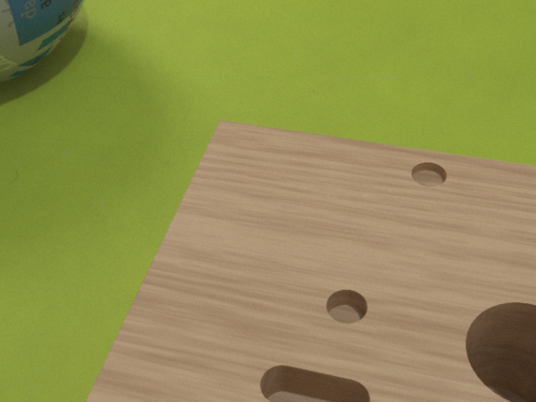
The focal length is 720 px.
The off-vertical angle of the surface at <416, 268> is 90 degrees.
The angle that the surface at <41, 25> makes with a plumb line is 18 degrees.
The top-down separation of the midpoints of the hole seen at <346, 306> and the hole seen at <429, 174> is 7.0 centimeters.
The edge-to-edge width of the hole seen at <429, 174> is 1.3 centimeters.
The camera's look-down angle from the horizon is 47 degrees.
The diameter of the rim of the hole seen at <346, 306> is 1.4 centimeters.
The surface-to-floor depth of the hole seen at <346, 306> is 0.9 centimeters.
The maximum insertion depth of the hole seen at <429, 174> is 0.4 centimeters.
